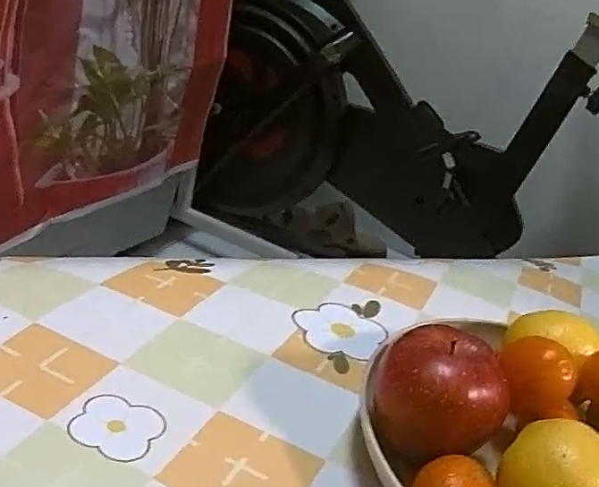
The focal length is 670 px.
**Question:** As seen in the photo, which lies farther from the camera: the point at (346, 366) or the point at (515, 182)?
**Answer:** The point at (515, 182).

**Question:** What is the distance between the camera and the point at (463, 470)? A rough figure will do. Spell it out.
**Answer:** Ten inches.

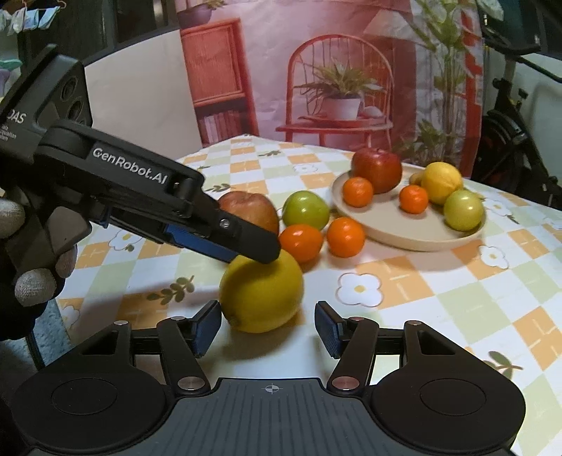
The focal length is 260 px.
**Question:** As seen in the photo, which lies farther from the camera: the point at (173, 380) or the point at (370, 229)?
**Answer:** The point at (370, 229).

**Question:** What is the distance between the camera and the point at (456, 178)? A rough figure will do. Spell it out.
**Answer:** Ten inches.

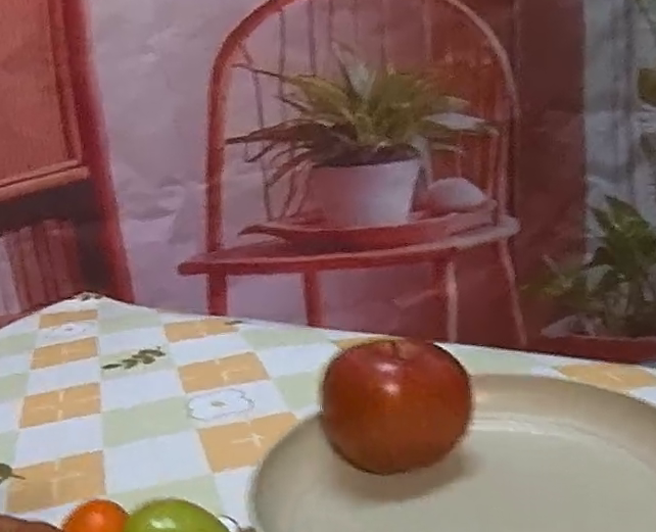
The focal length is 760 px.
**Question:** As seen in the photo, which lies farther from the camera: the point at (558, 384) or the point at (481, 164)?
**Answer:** The point at (481, 164).

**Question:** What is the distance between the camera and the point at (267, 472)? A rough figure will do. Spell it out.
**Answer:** Thirteen inches.

